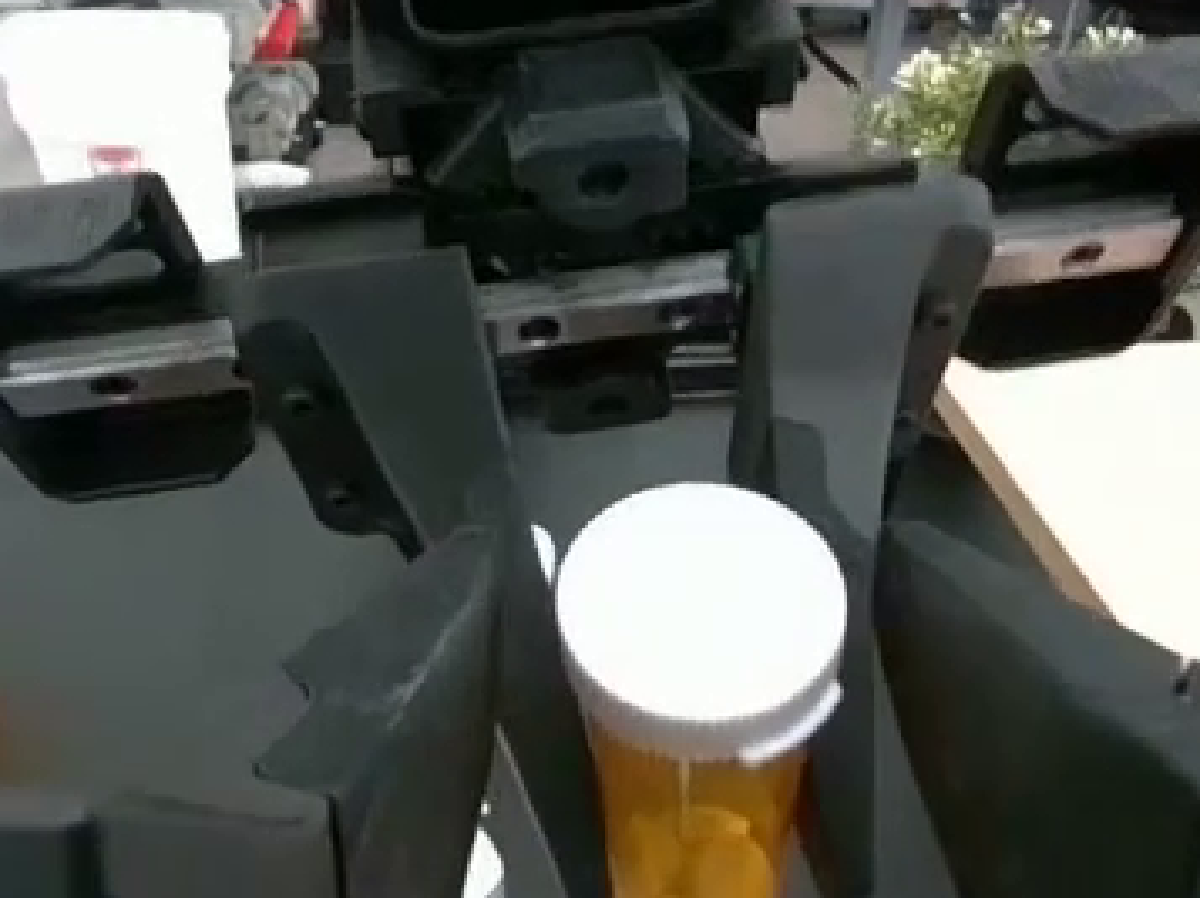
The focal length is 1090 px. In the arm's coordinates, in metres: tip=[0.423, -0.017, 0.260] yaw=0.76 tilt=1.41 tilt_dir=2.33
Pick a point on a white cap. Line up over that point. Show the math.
White cap: at (700, 590)
Going straight down, the gripper lands at: (688, 562)
Gap right in the image ≈ 0.000 m
Gap up in the image ≈ -0.008 m
Image right, in the arm's axes = (cos(yaw), sin(yaw)) = (cos(0.76), sin(0.76)) = (0.725, 0.689)
Image up, in the arm's axes = (-sin(yaw), cos(yaw)) = (-0.689, 0.725)
Move = gap right × image right + gap up × image up = 0.000 × (0.725, 0.689) + (-0.008) × (-0.689, 0.725) = (0.006, -0.006) m
New position = tip + move = (0.423, -0.017) + (0.006, -0.006) = (0.429, -0.023) m
Distance to move = √(0.006² + (-0.006)²) = 0.008 m
Lined up to begin with (within 0.02 m)? 0.008 < 0.02, so yes
